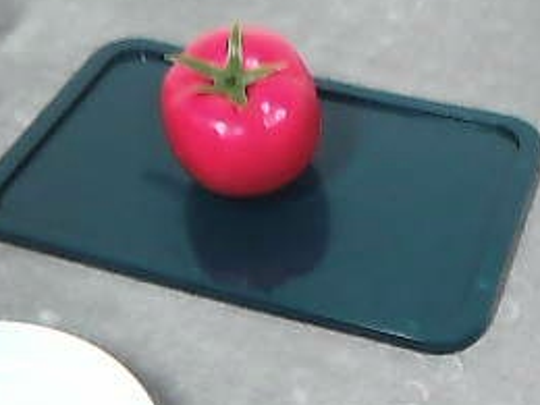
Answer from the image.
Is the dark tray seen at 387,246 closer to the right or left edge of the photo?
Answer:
right
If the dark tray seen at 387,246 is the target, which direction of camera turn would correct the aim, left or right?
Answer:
right
